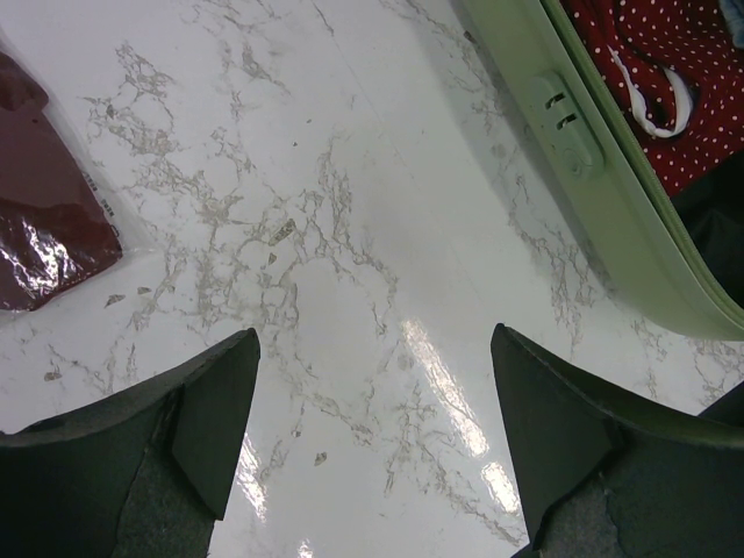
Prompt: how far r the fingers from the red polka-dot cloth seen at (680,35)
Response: approximately 35.1 centimeters

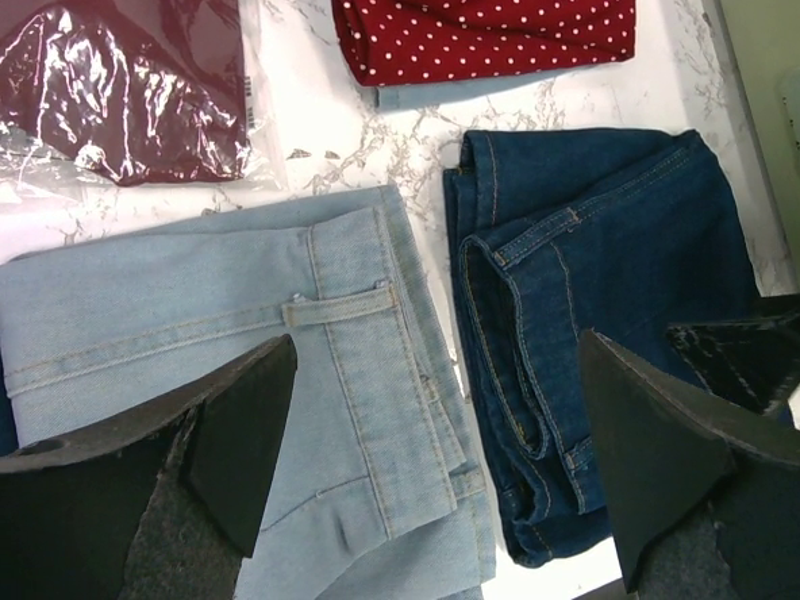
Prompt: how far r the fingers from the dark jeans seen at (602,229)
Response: approximately 20.3 centimeters

